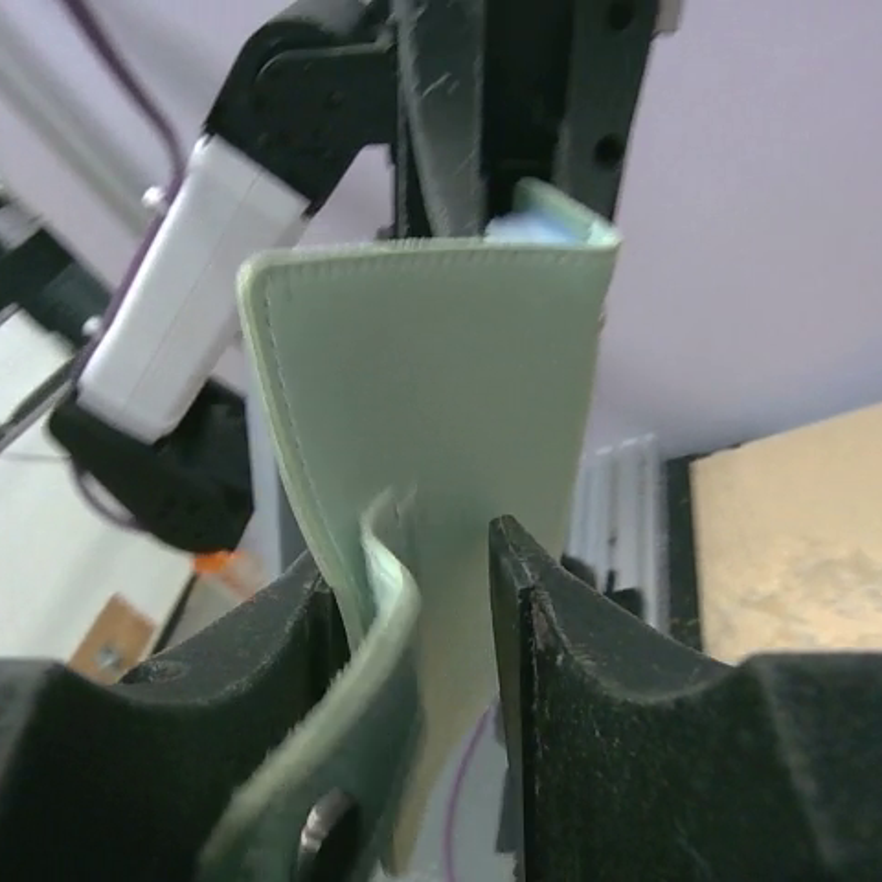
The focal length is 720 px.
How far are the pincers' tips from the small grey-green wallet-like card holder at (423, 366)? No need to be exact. 4 cm.
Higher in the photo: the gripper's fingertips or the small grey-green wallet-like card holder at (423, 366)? The small grey-green wallet-like card holder at (423, 366).
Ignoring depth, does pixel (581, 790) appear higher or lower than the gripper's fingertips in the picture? Lower.
